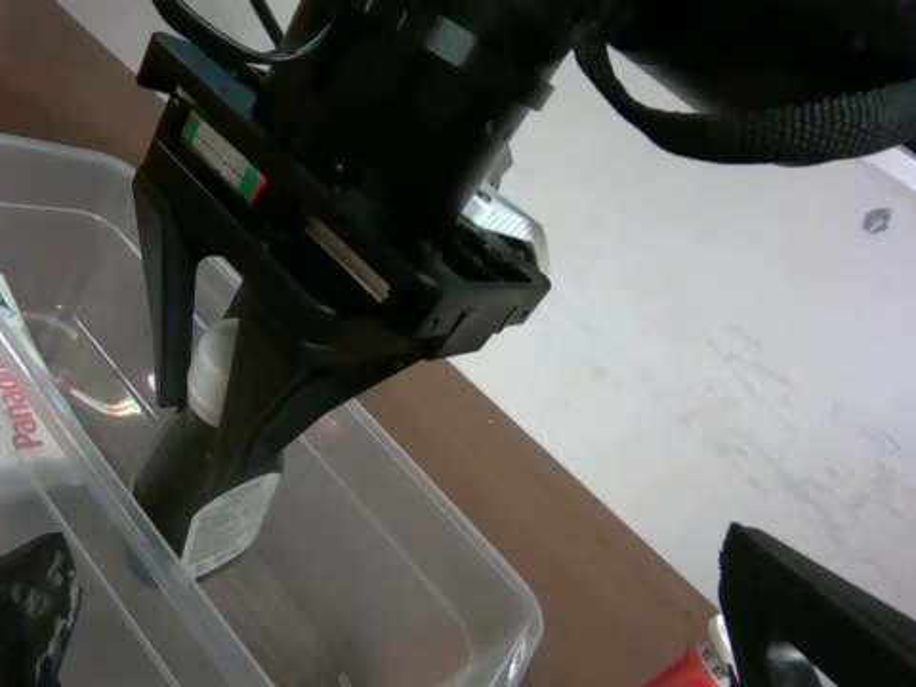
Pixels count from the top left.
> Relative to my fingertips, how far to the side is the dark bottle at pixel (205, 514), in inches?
Roughly 2.1in to the left for the dark bottle at pixel (205, 514).
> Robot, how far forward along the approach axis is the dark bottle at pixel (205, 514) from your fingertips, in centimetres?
7.8cm.
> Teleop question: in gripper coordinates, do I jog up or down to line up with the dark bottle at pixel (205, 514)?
In the gripper frame, pointing straight at the dark bottle at pixel (205, 514) requires the gripper to move down.
